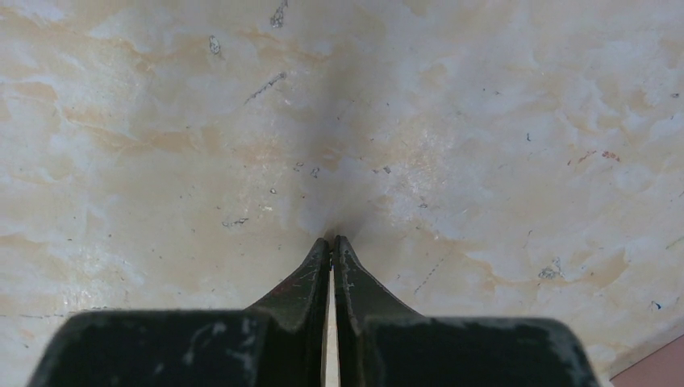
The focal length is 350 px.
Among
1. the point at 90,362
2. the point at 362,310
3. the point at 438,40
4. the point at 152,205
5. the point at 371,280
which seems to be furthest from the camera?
the point at 152,205

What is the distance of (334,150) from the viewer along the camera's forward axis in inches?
5.36

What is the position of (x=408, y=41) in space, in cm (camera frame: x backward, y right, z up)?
(-12.2, 2.3, 5.4)

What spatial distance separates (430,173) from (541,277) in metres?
0.074

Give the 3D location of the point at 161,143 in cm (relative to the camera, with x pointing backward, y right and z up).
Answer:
(-13.5, -7.0, 2.1)

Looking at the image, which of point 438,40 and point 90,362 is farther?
point 438,40

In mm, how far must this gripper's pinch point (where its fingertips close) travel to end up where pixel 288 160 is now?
40

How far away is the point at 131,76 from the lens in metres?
0.126

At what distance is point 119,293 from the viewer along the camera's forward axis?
0.161 meters

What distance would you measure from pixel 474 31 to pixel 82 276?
0.634ft

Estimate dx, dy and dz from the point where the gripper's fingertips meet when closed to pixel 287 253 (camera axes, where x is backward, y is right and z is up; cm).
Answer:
(-0.4, -2.0, -0.5)

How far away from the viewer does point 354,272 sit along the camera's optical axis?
0.337 feet

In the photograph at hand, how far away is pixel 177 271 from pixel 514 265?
0.151 m

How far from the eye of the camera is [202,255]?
0.504 feet

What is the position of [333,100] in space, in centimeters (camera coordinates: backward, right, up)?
(-12.9, -0.3, 3.5)

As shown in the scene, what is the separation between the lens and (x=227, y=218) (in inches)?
5.78

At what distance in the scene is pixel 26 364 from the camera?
0.583ft

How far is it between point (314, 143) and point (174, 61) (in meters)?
0.058

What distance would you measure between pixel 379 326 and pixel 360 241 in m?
0.118

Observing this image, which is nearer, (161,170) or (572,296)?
(161,170)

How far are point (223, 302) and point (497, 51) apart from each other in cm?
15.5

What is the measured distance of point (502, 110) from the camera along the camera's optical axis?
0.427 feet

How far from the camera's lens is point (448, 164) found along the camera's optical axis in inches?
5.43

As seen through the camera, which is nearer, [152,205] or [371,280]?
[371,280]

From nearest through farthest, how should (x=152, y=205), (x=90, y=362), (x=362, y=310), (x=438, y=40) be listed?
(x=90, y=362) → (x=362, y=310) → (x=438, y=40) → (x=152, y=205)

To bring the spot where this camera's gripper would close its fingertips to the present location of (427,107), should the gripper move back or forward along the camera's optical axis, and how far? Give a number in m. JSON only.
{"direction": "back", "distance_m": 0.019}

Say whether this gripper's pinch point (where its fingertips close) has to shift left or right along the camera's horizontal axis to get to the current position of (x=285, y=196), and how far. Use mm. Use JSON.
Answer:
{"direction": "left", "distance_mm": 19}
